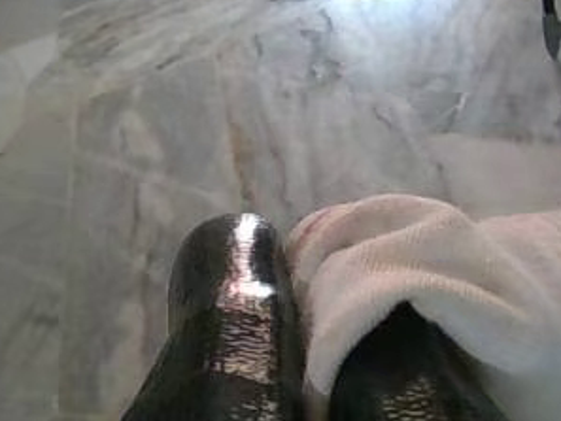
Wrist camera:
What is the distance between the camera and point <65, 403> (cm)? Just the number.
100.3
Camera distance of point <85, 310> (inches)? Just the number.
43.5
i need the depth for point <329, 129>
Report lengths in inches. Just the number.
47.7
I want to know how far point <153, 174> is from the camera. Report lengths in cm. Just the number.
126.8
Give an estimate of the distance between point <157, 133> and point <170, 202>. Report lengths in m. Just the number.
0.186
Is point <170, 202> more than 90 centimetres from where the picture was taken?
Yes.
